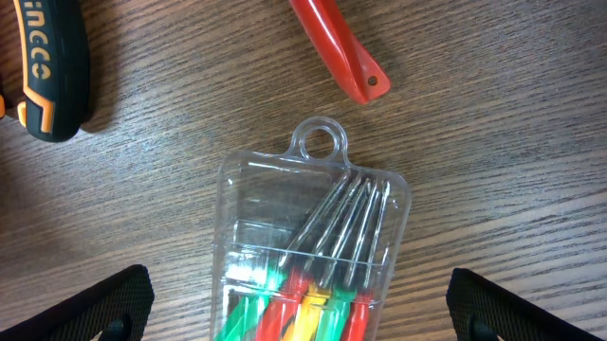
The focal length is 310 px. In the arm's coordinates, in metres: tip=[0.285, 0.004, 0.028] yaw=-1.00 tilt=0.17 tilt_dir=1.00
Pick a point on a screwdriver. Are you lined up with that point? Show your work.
Screwdriver: at (358, 316)
Where the gripper would land: (307, 225)
Error right in the picture ≈ 0.024 m
Error up in the picture ≈ -0.039 m
Picture right, in the arm's axes = (cos(yaw), sin(yaw)) = (cos(-1.00), sin(-1.00)) = (0.540, -0.841)
Picture up, in the arm's axes = (-sin(yaw), cos(yaw)) = (0.841, 0.540)
Move = error right × picture right + error up × picture up = 0.024 × (0.540, -0.841) + (-0.039) × (0.841, 0.540) = (-0.020, -0.041) m
Goal = tip + move = (0.285, 0.004) + (-0.020, -0.041) = (0.265, -0.037) m
Length of the move = √((-0.020)² + (-0.041)²) = 0.046 m
Lined up (within 0.02 m)? 0.046 ≥ 0.02, so no
